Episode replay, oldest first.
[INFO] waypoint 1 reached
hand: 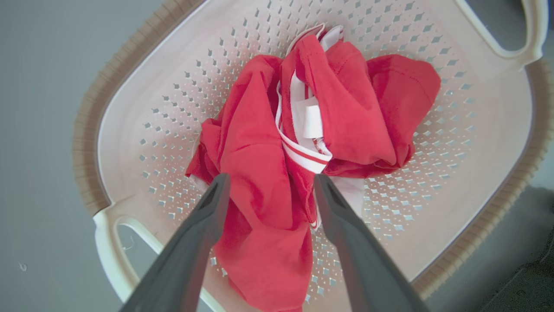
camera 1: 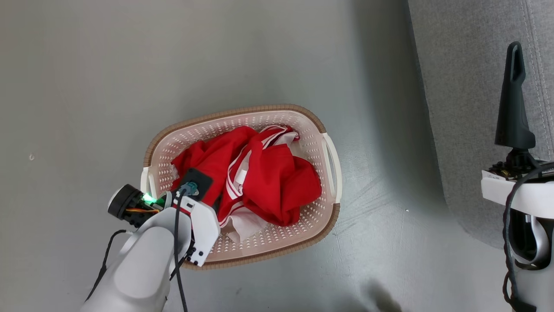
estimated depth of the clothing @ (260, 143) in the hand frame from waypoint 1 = 159 mm
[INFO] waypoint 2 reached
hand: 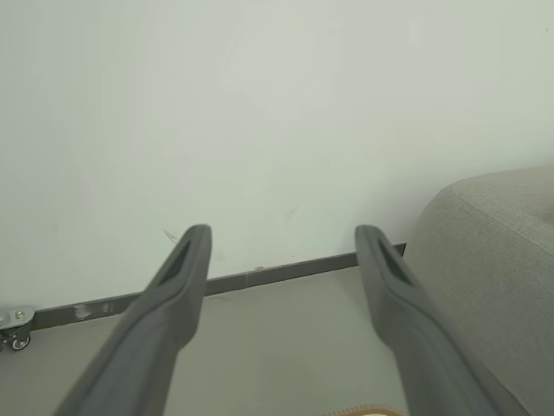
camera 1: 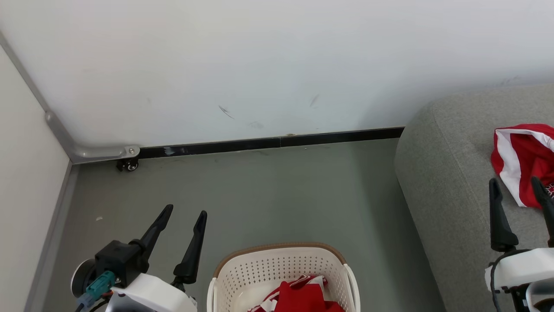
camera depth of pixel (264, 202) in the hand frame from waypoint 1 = 146 mm
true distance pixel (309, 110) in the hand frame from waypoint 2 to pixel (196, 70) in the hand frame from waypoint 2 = 230 mm
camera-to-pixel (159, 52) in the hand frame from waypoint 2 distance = 606 mm
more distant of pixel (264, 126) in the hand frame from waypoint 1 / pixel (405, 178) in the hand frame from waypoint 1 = Pixel (405, 178) in the hand frame from waypoint 1
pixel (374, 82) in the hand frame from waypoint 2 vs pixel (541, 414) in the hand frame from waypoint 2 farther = Pixel (374, 82) in the hand frame from waypoint 2
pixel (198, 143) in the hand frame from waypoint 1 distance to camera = 253 mm
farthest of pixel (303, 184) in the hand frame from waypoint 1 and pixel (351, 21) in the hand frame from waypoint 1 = Pixel (351, 21) in the hand frame from waypoint 1
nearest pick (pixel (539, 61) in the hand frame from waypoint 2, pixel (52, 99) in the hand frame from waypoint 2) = Pixel (52, 99) in the hand frame from waypoint 2
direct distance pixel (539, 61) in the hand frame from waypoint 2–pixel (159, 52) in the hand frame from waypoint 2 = 855 mm
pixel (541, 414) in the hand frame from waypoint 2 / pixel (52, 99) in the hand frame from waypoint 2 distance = 896 mm
